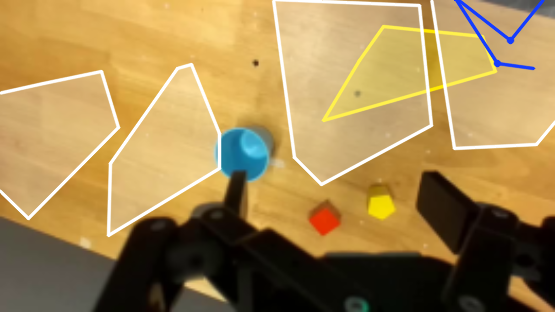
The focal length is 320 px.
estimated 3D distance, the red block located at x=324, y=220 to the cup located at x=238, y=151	0.173 m
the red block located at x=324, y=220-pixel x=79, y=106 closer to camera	The red block located at x=324, y=220
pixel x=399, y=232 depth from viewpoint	0.505 m
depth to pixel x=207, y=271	0.115 m
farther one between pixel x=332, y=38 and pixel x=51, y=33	Pixel x=51, y=33
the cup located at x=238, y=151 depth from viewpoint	0.503 m
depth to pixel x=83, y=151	0.595 m
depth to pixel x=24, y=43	0.561 m
